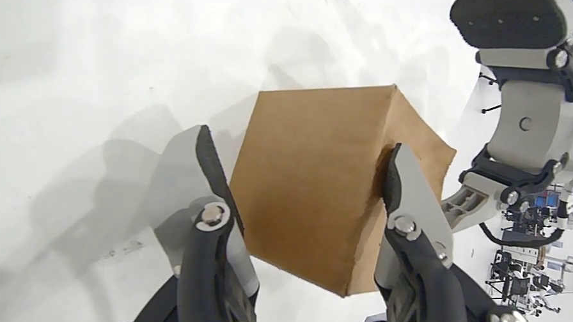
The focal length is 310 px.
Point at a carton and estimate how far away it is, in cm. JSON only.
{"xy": [314, 193], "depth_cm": 12.6}
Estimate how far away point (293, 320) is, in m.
0.211
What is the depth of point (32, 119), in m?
0.092
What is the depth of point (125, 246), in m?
0.119
